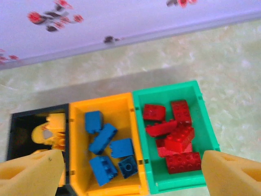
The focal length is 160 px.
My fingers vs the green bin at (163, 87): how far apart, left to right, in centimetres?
5.5 right
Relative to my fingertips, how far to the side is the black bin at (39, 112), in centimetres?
18.1 left
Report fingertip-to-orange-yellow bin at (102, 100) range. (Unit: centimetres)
21.4
